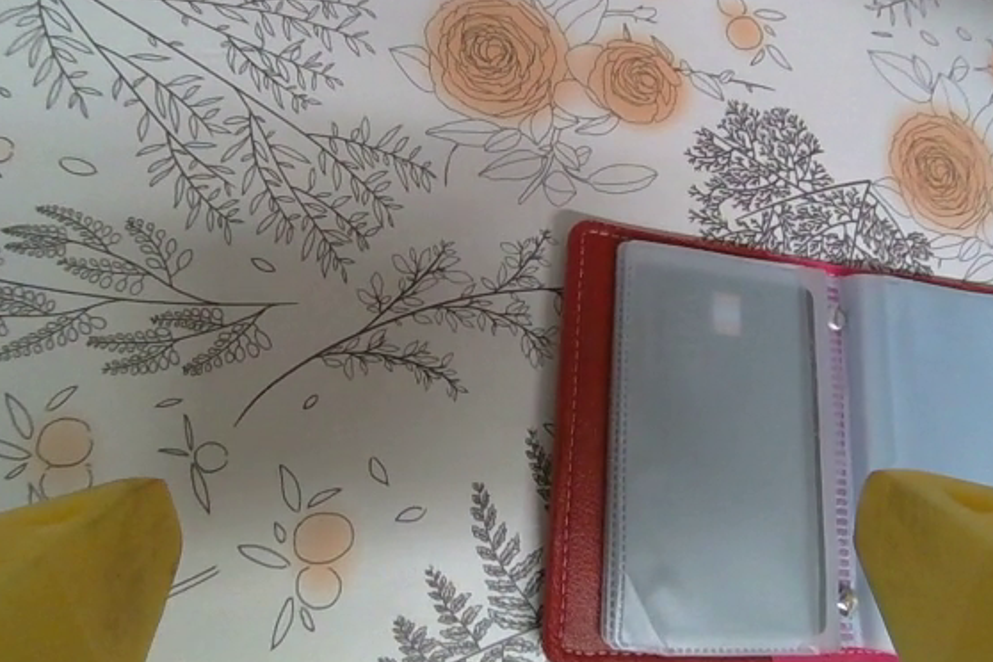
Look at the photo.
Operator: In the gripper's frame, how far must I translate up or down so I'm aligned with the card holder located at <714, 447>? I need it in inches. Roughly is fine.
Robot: 2 inches down
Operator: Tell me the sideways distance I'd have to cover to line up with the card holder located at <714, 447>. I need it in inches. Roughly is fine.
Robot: 2 inches right
